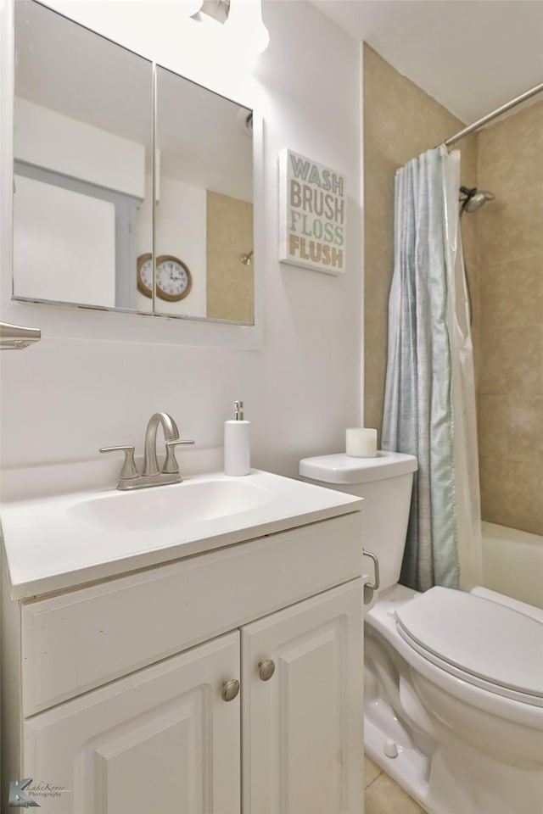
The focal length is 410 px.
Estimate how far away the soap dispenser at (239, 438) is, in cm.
105.4
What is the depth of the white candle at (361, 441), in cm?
130.8
